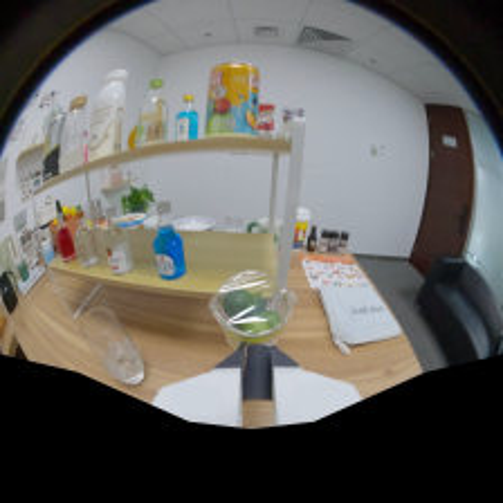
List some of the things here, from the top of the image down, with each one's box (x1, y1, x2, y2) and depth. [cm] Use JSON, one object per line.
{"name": "yellow tin can", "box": [207, 63, 260, 137], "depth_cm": 14.7}
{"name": "clear glass bottle", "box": [135, 79, 168, 146], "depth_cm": 15.5}
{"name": "clear glass bottle", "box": [175, 94, 198, 141], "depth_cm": 23.8}
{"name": "green potted plant", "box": [121, 184, 155, 213], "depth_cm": 130.7}
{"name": "blue liquid bottle", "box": [153, 202, 186, 281], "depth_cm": 22.2}
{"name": "clear glass bottle", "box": [106, 209, 132, 274], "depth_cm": 23.0}
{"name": "clear drinking glass", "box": [81, 305, 144, 384], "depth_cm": 21.4}

